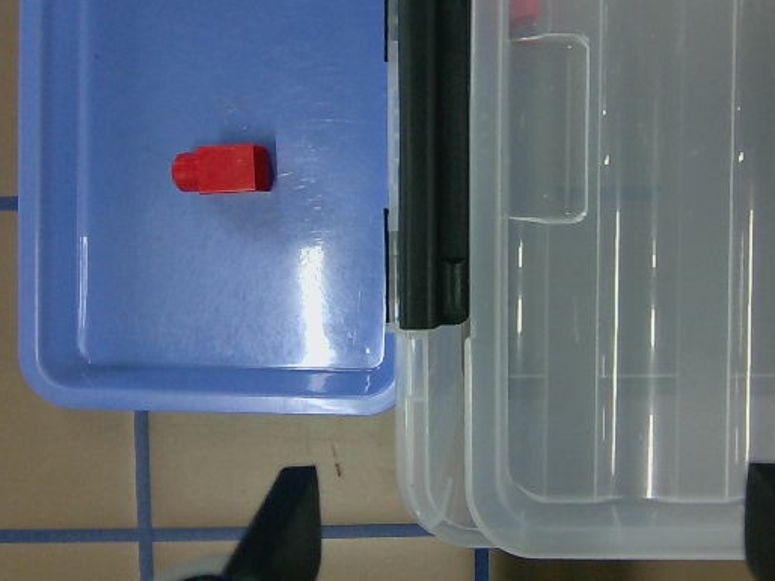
on the wrist cam picture how far up or down is the blue tray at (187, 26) from where the fingers aim
(Unit: inches) A rough figure will do. Spell it out.
Answer: Up by six inches
If you want to line up with the blue tray, is it a left or a right move?
Answer: Left
How deep is the blue tray relative to the fingertips, in the gripper's pointing direction? (Unit: inches) A rough figure will do. Spell it out.
Answer: Thirteen inches
